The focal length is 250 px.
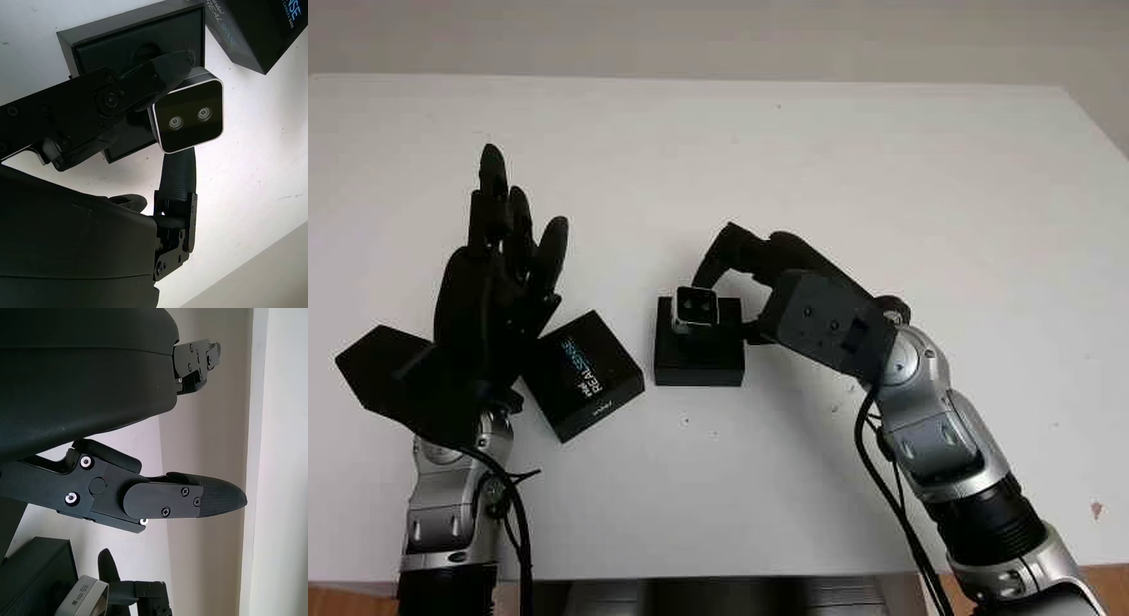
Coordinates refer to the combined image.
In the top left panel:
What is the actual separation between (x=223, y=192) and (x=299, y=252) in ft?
1.961

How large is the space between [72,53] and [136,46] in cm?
3.7

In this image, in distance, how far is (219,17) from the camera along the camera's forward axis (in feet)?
0.588

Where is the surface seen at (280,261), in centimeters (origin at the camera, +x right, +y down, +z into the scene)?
(36.7, 31.4, 75.3)

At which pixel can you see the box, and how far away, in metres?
(104, 56), 0.139 metres

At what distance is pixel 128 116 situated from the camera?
168mm

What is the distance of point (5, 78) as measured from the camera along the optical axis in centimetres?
15.4

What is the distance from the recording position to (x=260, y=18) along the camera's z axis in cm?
17.9

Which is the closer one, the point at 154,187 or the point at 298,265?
the point at 154,187

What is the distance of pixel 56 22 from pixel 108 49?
0.044 metres

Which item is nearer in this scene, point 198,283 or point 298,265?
point 198,283

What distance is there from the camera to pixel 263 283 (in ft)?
2.457

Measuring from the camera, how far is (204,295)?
24.60 inches

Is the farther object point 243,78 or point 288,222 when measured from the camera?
point 288,222

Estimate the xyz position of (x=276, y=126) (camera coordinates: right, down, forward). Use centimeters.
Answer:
(16.1, -3.7, 34.1)

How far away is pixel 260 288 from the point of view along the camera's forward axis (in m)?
0.751

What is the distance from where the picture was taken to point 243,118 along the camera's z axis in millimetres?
296
